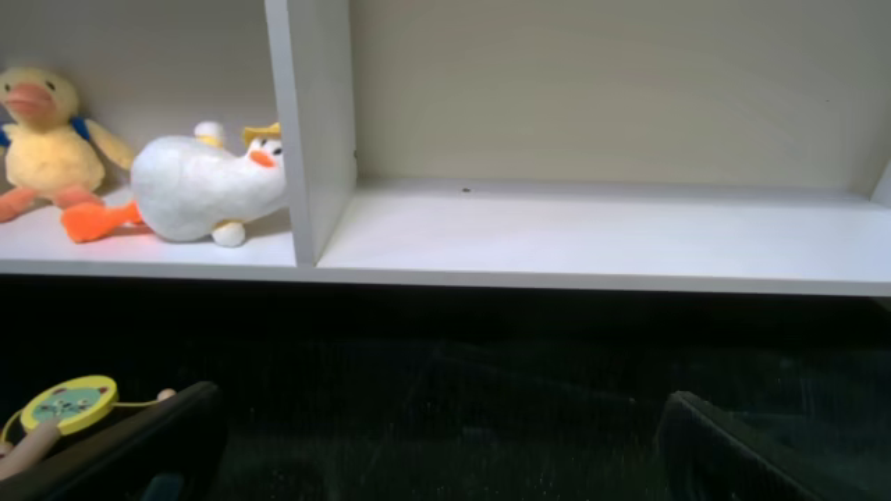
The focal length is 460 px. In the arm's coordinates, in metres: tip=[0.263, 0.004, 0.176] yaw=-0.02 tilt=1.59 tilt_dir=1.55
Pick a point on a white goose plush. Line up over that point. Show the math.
White goose plush: pixel (205, 189)
Where the gripper would land: below the image
Gap right in the image ≈ -0.171 m
Gap up in the image ≈ 0.227 m
Image right, in the arm's axes = (cos(yaw), sin(yaw)) = (cos(-0.02), sin(-0.02)) = (1.000, -0.020)
Image up, in the arm's axes = (-sin(yaw), cos(yaw)) = (0.020, 1.000)
Move = gap right × image right + gap up × image up = -0.171 × (1.000, -0.020) + 0.227 × (0.020, 1.000) = (-0.166, 0.230) m
Target = tip + move = (0.263, 0.004) + (-0.166, 0.230) = (0.097, 0.234) m
Length of the move = √((-0.166)² + 0.230²) = 0.284 m
Lined up already (within 0.02 m)? 0.284 ≥ 0.02, so no
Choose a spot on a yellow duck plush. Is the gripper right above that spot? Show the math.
Yellow duck plush: pixel (53, 164)
Where the gripper would land: below the image
Gap right in the image ≈ -0.324 m
Gap up in the image ≈ 0.283 m
Image right, in the arm's axes = (cos(yaw), sin(yaw)) = (cos(-0.02), sin(-0.02)) = (1.000, -0.020)
Image up, in the arm's axes = (-sin(yaw), cos(yaw)) = (0.020, 1.000)
Move = gap right × image right + gap up × image up = -0.324 × (1.000, -0.020) + 0.283 × (0.020, 1.000) = (-0.318, 0.289) m
Target = tip + move = (0.263, 0.004) + (-0.318, 0.289) = (-0.055, 0.293) m
Length of the move = √((-0.318)² + 0.289²) = 0.430 m
Lined up (within 0.02 m)? 0.430 ≥ 0.02, so no
